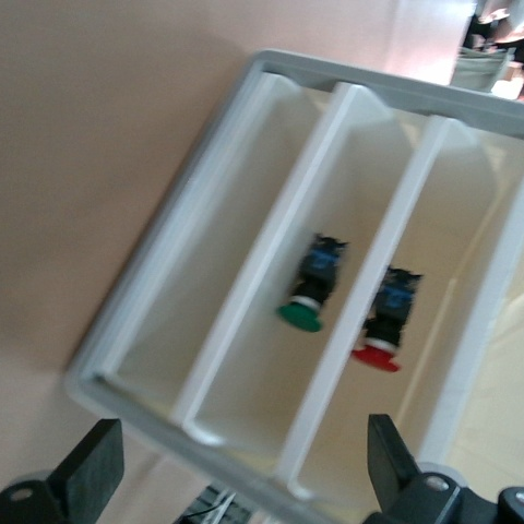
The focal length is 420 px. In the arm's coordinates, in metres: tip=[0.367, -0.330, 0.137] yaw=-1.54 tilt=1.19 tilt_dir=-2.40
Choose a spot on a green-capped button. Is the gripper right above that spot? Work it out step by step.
Green-capped button: at (310, 286)
Spot straight below the gripper: (6, 281)
Offset right in the picture: about 0.143 m
Offset up in the picture: about -0.098 m
Picture right, in the arm's axes = (cos(yaw), sin(yaw)) = (cos(-1.54), sin(-1.54)) = (0.031, -1.000)
Picture up, in the arm's axes = (-sin(yaw), cos(yaw)) = (1.000, 0.031)
Move = offset right * picture right + offset up * picture up = 0.143 * (0.031, -1.000) + (-0.098) * (1.000, 0.031) = (-0.094, -0.146) m
New position = tip + move = (0.367, -0.330) + (-0.094, -0.146) = (0.273, -0.476) m
Length of the move = sqrt((-0.094)^2 + (-0.146)^2) = 0.174 m
Lined up (within 0.02 m)? 0.174 >= 0.02, so no
